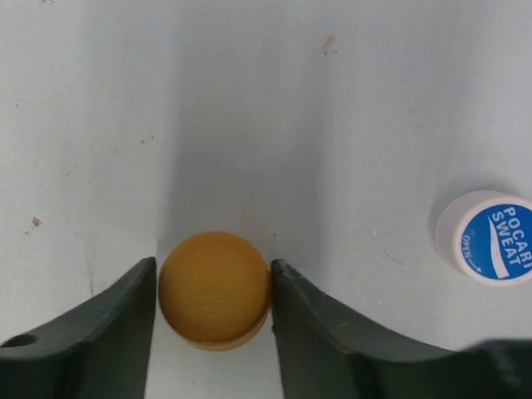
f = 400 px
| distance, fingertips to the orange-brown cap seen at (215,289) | 1.9 centimeters |
